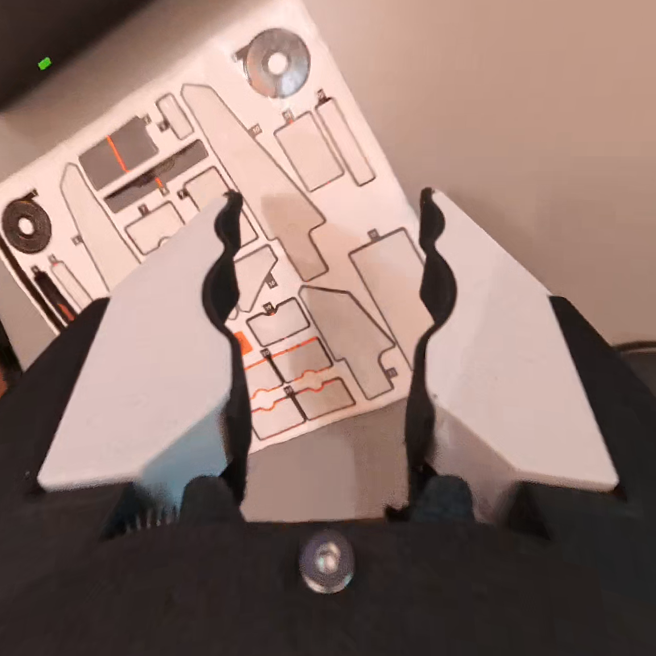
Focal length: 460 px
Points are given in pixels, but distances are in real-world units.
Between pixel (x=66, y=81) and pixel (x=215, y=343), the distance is 0.143 metres.
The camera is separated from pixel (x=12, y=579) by 0.058 metres.
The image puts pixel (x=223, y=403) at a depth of 0.074 metres.
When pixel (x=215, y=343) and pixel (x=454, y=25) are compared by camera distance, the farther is pixel (x=454, y=25).
